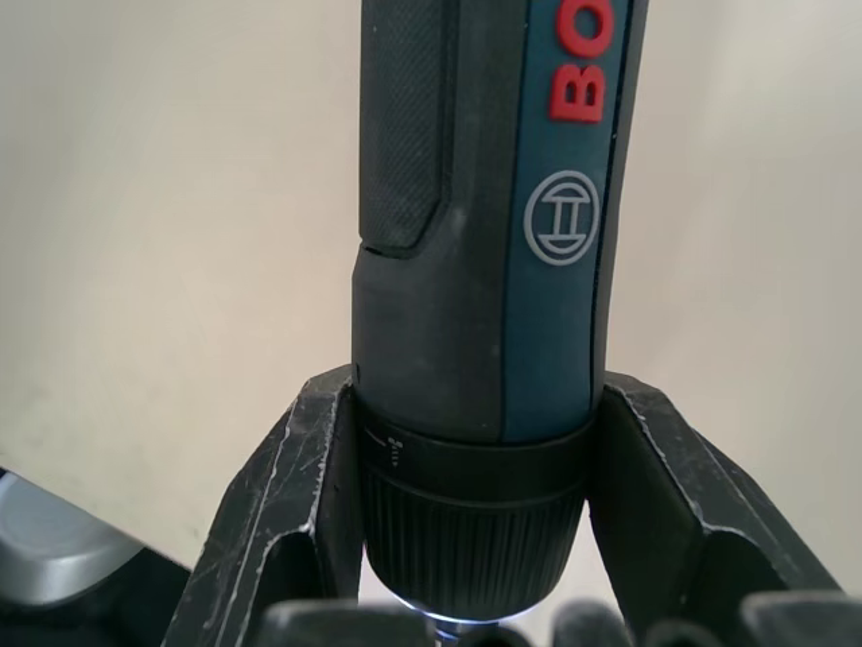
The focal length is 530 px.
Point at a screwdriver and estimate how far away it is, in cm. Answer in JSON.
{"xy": [499, 101], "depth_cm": 6.0}
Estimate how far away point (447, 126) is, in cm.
6.2
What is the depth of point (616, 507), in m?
0.08
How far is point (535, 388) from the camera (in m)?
0.07
